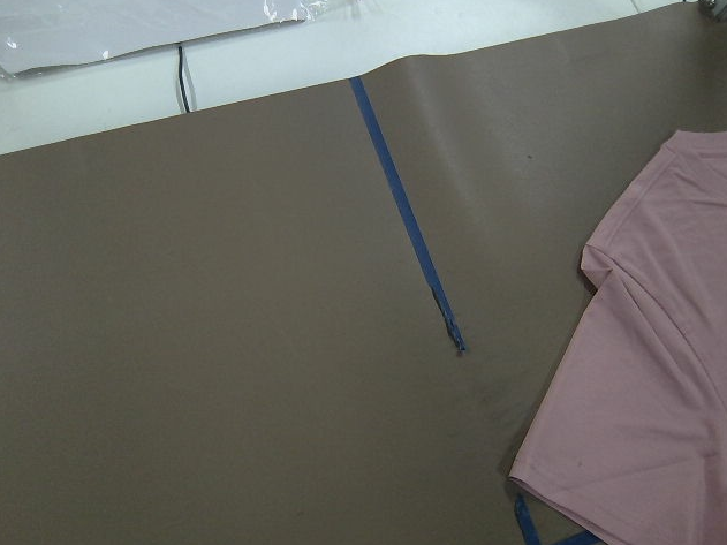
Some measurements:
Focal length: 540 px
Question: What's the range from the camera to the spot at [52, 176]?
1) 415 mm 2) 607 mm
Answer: 1

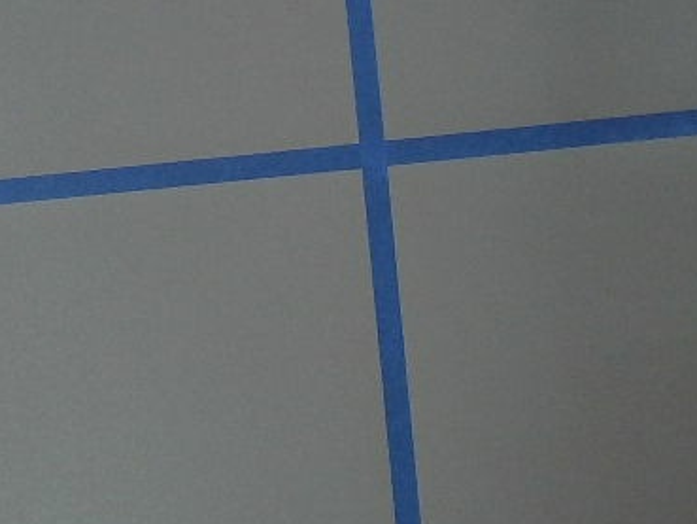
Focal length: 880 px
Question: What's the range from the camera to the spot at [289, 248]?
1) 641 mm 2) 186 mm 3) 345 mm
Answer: 3

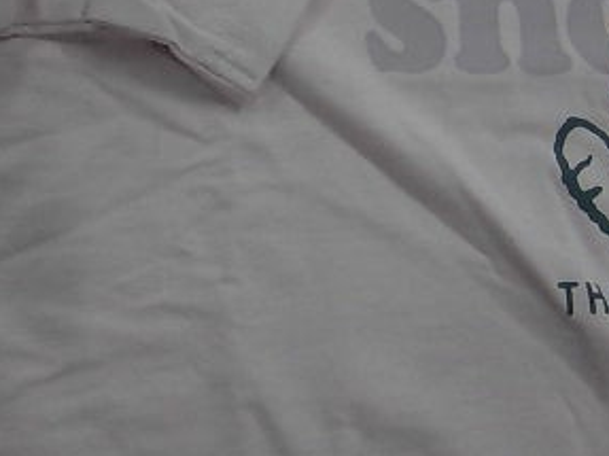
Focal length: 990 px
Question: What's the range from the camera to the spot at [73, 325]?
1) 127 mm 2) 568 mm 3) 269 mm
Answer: 3

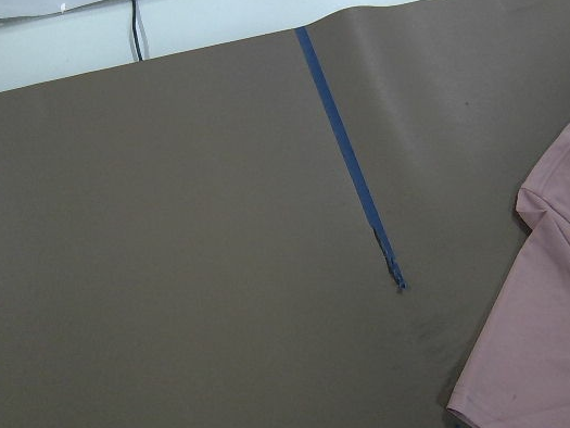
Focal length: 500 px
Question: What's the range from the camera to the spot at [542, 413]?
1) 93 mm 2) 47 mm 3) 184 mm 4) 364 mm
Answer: 4

